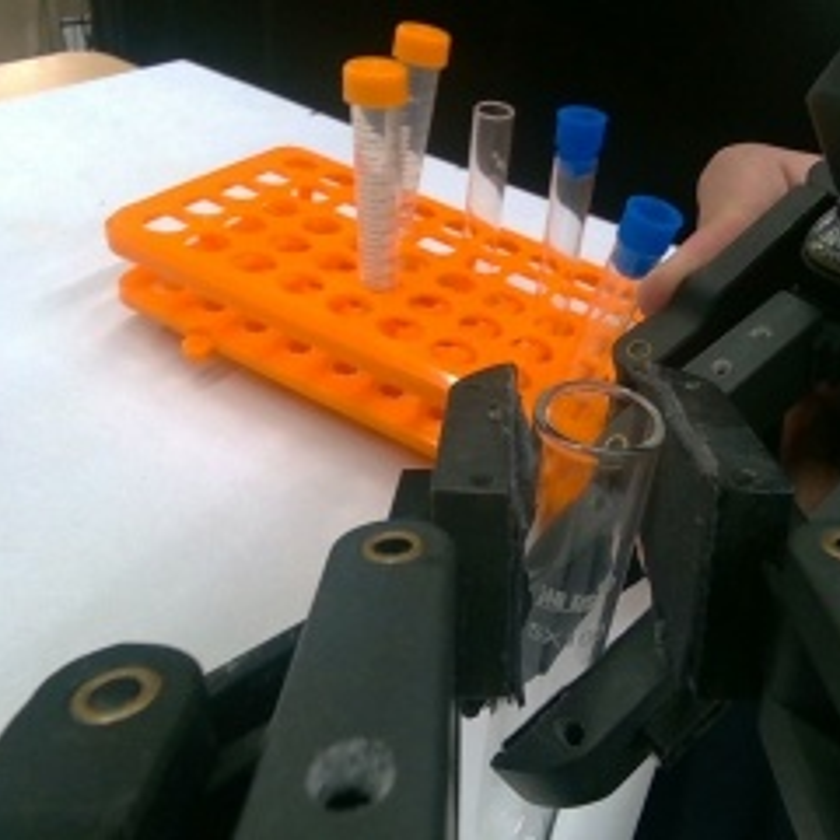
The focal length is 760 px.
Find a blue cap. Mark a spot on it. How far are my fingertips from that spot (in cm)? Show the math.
Where the fingertips would meet: pixel (567, 433), depth ≈ 11.2 cm
Blue cap: pixel (652, 218), depth ≈ 21.5 cm
Forward = object depth - fingertip depth = 21.5 - 11.2 = 10.3 cm
Right of the fingertips ≈ 3.3 cm
Down from the fingertips ≈ -5.9 cm
Total distance = √(forward² + right² + down²) = √(10.3² + 3.3² + (-5.9)²) = 12.3 cm
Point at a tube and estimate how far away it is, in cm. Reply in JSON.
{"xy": [372, 78], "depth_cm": 24.5}
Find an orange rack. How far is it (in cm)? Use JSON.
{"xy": [236, 243], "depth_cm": 30.5}
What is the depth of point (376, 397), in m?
0.292
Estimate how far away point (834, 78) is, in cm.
11.0
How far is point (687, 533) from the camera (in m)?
0.082
